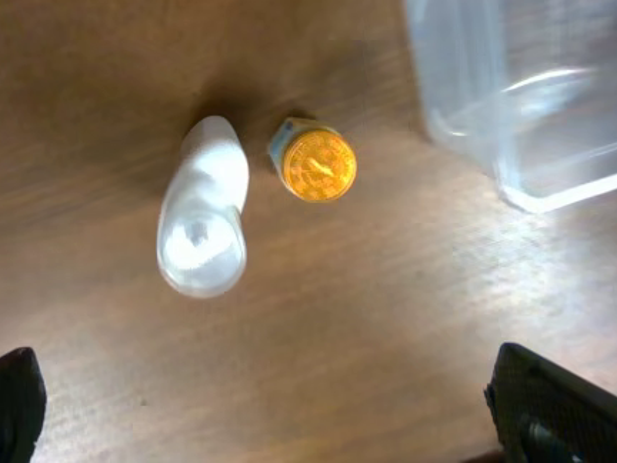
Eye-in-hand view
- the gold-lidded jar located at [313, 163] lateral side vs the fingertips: right
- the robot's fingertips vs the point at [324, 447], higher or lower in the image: higher
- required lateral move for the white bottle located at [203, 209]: left
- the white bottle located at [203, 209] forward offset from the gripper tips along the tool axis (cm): 7.7
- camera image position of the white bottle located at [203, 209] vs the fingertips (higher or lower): higher
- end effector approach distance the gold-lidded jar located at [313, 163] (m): 0.159
